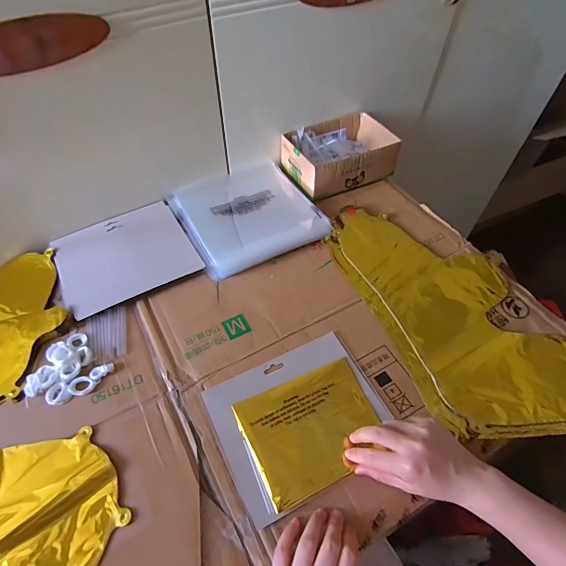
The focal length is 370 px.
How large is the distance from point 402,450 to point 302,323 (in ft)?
0.691

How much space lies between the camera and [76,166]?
1.974 ft

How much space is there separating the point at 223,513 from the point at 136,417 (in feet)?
0.497

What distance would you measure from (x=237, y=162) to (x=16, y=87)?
1.182 ft

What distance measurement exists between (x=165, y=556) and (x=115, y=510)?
0.071 meters

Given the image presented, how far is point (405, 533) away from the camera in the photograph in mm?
998

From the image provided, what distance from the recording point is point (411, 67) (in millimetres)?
773

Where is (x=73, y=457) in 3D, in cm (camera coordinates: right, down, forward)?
(-23.5, 19.7, 39.5)

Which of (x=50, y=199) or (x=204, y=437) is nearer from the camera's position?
(x=204, y=437)

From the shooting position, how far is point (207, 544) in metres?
0.357

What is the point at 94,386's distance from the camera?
1.484 feet

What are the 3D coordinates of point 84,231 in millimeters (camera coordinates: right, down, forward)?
(-335, -86, 613)

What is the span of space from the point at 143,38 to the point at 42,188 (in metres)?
0.294

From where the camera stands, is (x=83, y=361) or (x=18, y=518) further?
(x=83, y=361)

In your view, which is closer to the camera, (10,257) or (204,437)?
(204,437)

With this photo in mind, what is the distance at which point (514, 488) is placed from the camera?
356mm

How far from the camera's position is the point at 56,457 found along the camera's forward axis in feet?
1.293

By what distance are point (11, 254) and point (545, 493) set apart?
99.6 centimetres

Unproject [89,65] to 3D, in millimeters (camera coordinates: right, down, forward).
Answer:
(-304, -339, 582)

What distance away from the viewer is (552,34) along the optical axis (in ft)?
3.500

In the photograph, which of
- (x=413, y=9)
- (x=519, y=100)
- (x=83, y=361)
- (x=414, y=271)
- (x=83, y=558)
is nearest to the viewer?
(x=83, y=558)

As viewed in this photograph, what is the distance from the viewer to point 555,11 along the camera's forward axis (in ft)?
3.334

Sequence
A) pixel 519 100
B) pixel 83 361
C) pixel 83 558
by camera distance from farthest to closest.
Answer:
pixel 519 100, pixel 83 361, pixel 83 558
